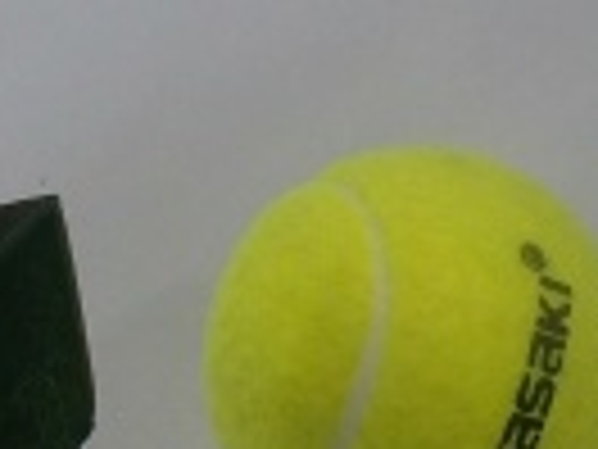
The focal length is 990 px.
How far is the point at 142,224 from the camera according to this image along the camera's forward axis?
214 millimetres

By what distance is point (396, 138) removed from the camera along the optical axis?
8.71 inches

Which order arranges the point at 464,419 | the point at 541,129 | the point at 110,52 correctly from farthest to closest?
the point at 110,52 > the point at 541,129 > the point at 464,419

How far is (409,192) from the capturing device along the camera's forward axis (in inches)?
5.38

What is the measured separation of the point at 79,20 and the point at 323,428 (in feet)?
0.49

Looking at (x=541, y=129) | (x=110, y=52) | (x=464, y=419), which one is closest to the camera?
(x=464, y=419)

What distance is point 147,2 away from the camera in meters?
0.25

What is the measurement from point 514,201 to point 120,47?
0.13m

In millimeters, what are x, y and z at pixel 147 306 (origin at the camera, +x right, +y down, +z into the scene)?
(-29, 17, 203)

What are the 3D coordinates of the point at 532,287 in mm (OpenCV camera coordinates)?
(31, 8, 128)

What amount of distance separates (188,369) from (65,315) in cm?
10.1

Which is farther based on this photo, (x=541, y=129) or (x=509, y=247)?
(x=541, y=129)

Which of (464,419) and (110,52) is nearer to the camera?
(464,419)

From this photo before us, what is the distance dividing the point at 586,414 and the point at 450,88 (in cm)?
11.3

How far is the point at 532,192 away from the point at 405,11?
4.40 inches

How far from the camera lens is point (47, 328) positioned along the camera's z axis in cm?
9.1

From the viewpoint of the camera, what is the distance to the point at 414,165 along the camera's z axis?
0.468 ft

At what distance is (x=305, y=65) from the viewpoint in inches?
9.25

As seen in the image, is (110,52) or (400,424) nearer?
(400,424)

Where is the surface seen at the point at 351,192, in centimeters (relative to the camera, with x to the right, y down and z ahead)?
(0.8, -0.4, 14.0)

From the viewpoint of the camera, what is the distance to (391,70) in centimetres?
23.3

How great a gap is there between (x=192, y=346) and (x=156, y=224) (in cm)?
3.0

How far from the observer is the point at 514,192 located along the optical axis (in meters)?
0.14
